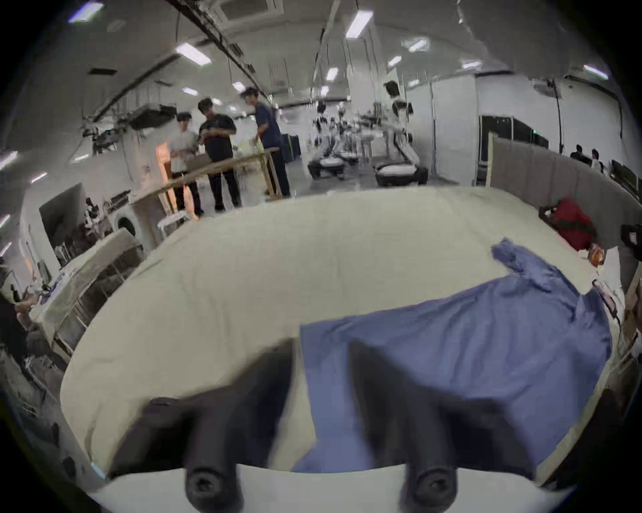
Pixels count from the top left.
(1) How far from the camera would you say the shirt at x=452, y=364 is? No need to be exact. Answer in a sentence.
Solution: It's about 189 mm away.
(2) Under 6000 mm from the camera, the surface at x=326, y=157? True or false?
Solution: true
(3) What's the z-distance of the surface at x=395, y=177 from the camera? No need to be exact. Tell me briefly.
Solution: Approximately 2153 mm.
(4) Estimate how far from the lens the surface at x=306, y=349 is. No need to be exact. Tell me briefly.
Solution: Depth: 250 mm.
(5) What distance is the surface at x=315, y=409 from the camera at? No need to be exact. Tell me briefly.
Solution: Roughly 178 mm.
